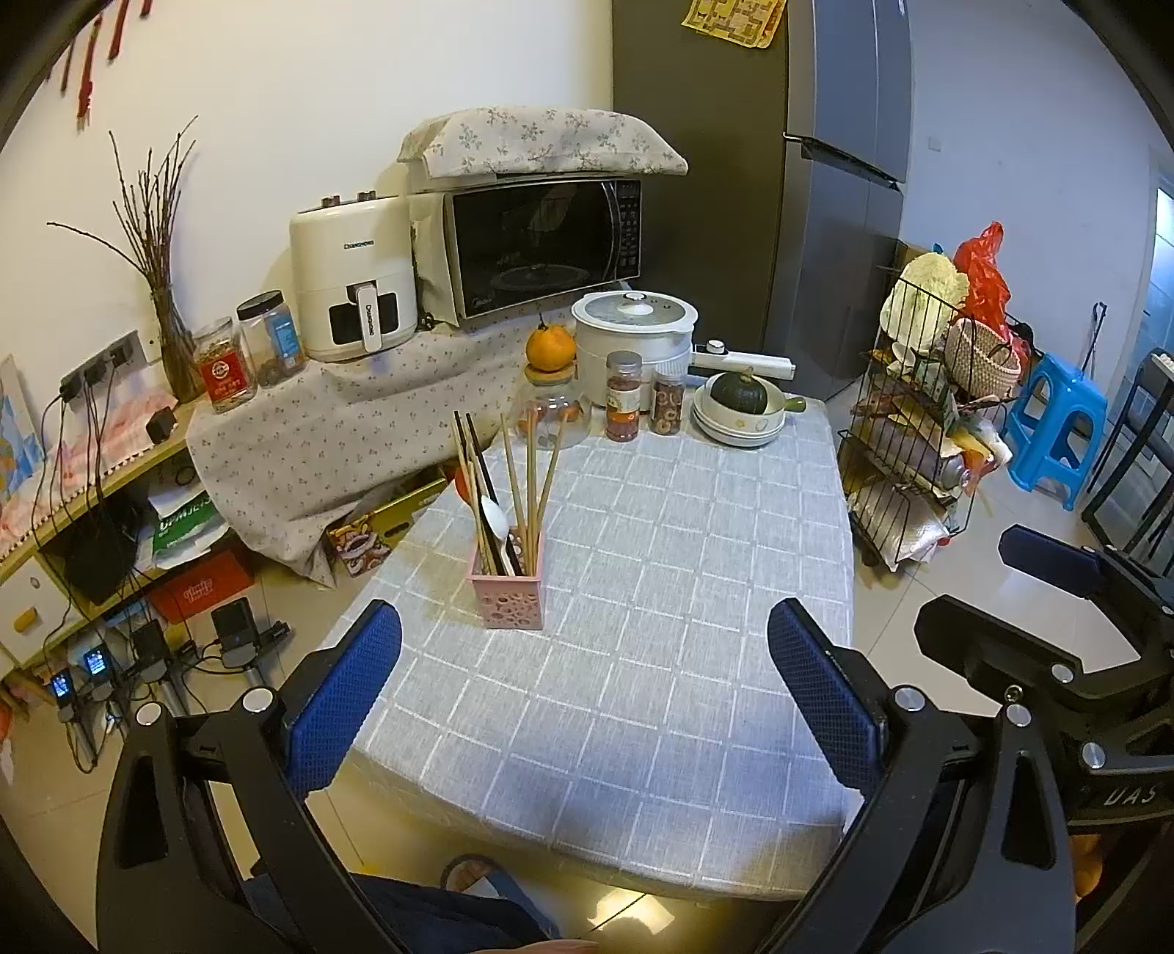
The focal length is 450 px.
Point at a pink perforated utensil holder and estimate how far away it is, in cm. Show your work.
Position in the image: (507, 601)
Endpoints: (471, 584), (541, 585)
Span in pixels = √((541 − 471)² + (585 − 584)²) = 70 px
Actual span ≈ 7.4 cm
Distance = focal length × actual span / span in pixels = 450 × 7.4 / 70 = 47.6 cm
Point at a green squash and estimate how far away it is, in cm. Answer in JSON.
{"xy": [739, 392], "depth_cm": 72.6}
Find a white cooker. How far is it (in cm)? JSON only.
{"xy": [646, 323], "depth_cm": 75.7}
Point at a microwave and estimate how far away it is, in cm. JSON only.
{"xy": [495, 249], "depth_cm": 73.9}
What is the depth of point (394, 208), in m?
0.644
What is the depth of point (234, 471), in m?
0.640
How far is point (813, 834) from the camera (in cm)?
29.4
